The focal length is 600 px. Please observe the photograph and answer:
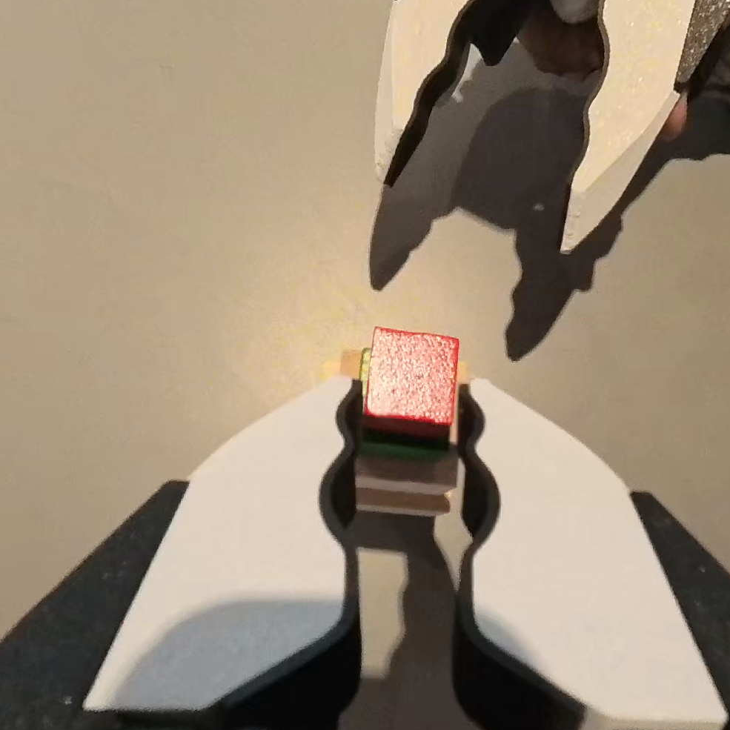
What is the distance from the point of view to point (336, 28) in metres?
0.321

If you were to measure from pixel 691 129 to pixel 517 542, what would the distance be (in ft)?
1.024

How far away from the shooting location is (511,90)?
1.034 ft

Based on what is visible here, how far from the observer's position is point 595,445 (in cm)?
26.5

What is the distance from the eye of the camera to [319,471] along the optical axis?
96mm

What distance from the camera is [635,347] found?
279mm

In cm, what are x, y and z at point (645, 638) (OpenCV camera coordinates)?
(3.4, 3.3, 6.5)

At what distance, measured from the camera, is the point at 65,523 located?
252 mm

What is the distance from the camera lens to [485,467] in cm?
9.6

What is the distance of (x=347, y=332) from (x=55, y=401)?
128 mm

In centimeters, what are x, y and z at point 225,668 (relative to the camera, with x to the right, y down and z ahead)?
(-1.5, 3.4, 6.5)

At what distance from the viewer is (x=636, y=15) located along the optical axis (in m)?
0.188

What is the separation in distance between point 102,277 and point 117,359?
0.127 ft

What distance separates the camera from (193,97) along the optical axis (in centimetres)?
30.8

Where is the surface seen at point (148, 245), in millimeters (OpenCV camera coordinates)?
(-95, -51, 287)
